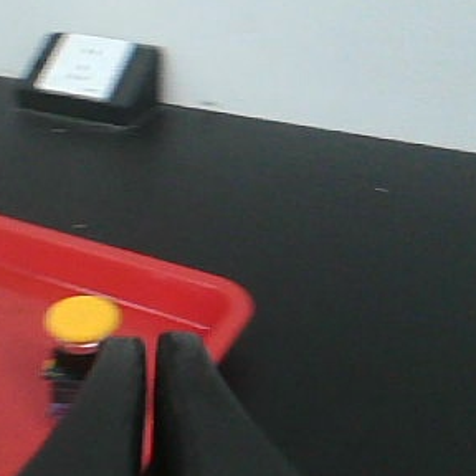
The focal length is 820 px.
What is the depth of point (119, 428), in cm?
8.9
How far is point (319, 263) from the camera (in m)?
0.65
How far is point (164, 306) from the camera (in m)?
0.58
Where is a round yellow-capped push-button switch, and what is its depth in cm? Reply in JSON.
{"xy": [78, 318], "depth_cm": 44.6}
